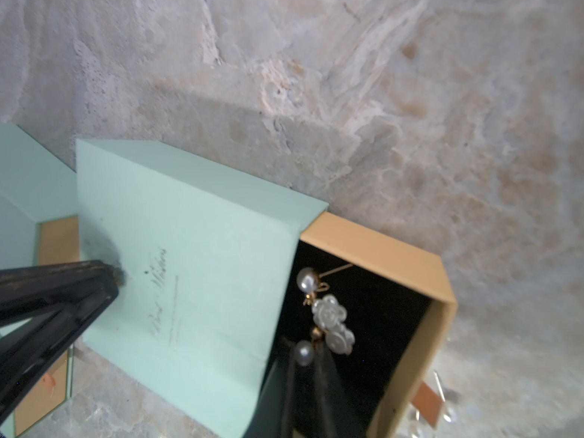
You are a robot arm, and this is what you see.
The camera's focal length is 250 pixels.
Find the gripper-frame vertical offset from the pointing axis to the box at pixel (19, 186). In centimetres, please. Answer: Up: 4.4 cm.
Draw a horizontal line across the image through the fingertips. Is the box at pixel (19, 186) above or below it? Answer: Above.
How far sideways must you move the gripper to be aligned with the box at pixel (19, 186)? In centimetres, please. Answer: Left: 14.2 cm.
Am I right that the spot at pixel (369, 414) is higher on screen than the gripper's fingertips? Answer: No.
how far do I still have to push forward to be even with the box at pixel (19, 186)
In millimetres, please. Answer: 52 mm.
